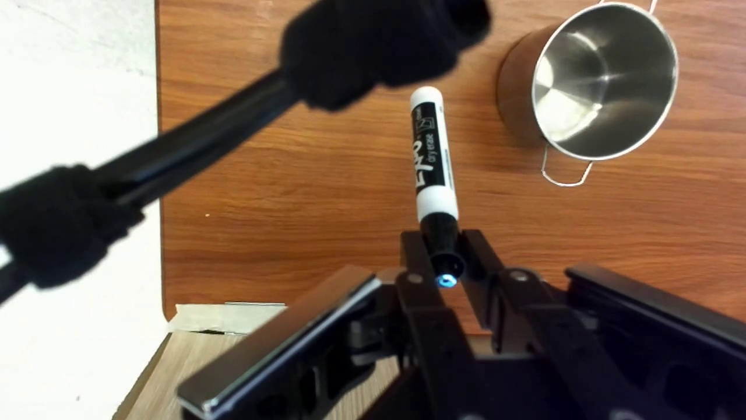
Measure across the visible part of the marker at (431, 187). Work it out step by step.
Actual span ≈ 1.6 cm
Opposite edges: (416, 189), (454, 185)
Apparent span = √((454 - 416)² + (189 - 185)²) = 38 px
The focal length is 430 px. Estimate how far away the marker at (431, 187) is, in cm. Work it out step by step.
Depth = focal length × actual span / apparent span = 430 × 1.6 / 38 = 18.1 cm
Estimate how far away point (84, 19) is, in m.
0.299
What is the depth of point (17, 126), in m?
0.311
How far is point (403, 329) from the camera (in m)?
0.116
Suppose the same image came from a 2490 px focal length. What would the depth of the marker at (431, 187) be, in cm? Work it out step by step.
Depth = focal length × actual span / apparent span = 2490 × 1.6 / 38 = 104.8 cm
